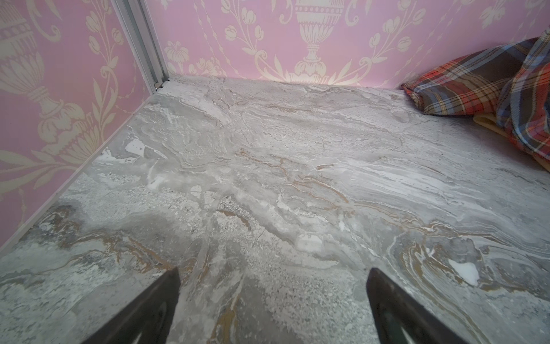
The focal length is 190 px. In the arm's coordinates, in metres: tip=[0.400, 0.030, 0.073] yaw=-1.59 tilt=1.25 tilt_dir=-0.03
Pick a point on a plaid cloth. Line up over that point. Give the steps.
Plaid cloth: pixel (497, 80)
Where the gripper would land: (267, 310)
Offset right in the picture ≈ 0.325 m
Offset up in the picture ≈ 0.246 m
Picture right, in the arm's axes = (cos(yaw), sin(yaw)) = (cos(-1.59), sin(-1.59)) = (-0.019, -1.000)
Picture up, in the arm's axes = (-sin(yaw), cos(yaw)) = (1.000, -0.019)
Move = offset right · picture right + offset up · picture up = 0.325 · (-0.019, -1.000) + 0.246 · (1.000, -0.019) = (0.240, -0.330) m
Target = tip + move = (0.400, 0.030) + (0.240, -0.330) = (0.640, -0.300) m
Distance to move = √(0.240² + (-0.330)²) = 0.408 m
Lined up before moving (within 0.02 m)? 0.408 ≥ 0.02, so no
